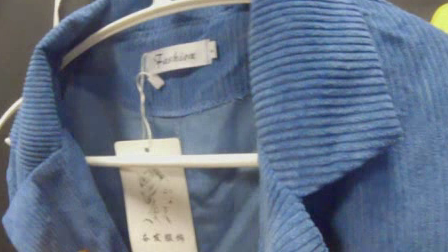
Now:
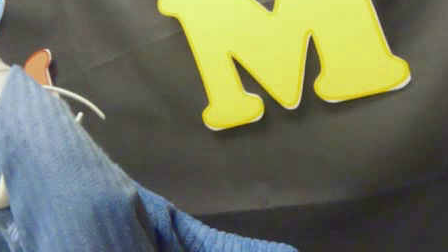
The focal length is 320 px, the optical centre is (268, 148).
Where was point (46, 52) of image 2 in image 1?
hidden
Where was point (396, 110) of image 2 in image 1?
out of view
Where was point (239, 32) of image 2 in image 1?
hidden
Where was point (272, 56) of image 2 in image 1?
hidden
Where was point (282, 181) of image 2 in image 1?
hidden
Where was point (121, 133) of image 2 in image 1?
hidden
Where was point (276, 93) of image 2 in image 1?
hidden
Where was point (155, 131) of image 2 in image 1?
hidden
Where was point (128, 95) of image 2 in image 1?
hidden
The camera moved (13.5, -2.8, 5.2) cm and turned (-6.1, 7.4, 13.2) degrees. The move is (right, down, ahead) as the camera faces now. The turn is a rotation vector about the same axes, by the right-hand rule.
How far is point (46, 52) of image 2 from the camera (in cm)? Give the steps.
Match in image 1: hidden, so can't triangulate
Estimated depth ≈ 57.0 cm
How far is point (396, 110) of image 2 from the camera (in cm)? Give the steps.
Match in image 1: out of view, so can't triangulate
Estimated depth ≈ 44.2 cm
